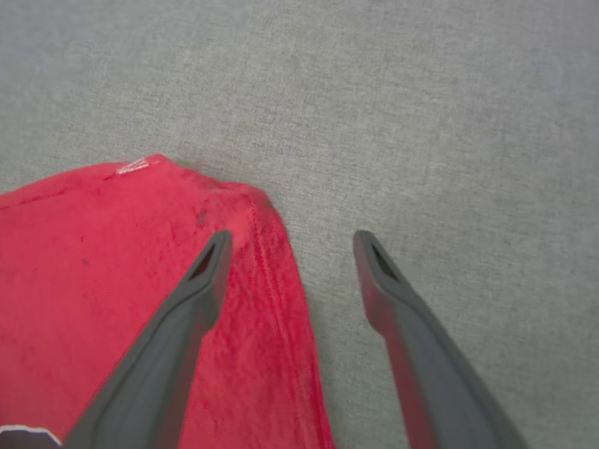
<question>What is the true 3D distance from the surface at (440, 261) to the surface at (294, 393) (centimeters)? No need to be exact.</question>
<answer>10 centimeters.</answer>
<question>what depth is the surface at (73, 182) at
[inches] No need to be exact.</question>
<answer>7 inches.</answer>
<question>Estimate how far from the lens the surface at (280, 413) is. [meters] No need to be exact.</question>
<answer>0.15 meters.</answer>
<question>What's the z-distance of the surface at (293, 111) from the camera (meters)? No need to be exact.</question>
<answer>0.18 meters.</answer>
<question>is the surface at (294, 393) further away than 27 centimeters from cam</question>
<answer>No.</answer>
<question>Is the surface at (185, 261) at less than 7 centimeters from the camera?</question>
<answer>No.</answer>
